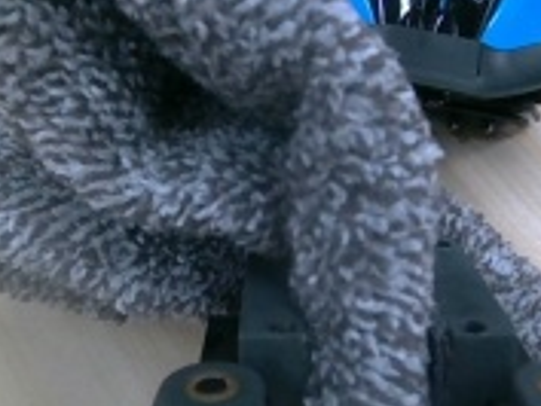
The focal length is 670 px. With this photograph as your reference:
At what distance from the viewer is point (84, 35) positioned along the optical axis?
0.278ft

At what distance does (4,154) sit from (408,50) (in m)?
0.070

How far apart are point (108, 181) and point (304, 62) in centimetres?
3.0

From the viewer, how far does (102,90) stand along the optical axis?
86 mm

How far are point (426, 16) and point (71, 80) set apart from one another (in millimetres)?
74

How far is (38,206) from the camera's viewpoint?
0.094m

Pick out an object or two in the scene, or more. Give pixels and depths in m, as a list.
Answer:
- hump [163, 71]: 0.091 m

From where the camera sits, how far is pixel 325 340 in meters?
0.078

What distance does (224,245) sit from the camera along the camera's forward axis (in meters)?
0.099

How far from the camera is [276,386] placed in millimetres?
77

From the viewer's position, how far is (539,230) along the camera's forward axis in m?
0.141

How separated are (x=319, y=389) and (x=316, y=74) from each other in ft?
0.121

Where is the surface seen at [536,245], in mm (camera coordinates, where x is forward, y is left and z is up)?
(139, -57, -9)

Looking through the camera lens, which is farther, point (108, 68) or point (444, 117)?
point (444, 117)

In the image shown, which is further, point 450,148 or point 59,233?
point 450,148

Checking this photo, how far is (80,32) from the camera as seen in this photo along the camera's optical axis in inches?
3.32

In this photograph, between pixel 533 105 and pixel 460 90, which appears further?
pixel 533 105

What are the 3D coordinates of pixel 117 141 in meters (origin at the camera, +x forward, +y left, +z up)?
(0.087, 0.020, 0.008)
